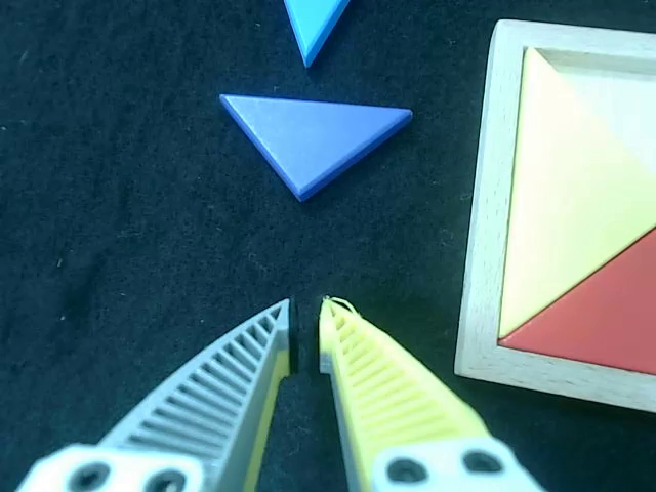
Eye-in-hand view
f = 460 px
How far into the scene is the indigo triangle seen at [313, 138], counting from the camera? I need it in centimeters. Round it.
15 cm

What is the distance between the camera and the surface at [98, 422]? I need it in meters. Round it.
0.15 m

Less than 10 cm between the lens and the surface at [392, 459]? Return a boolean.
True

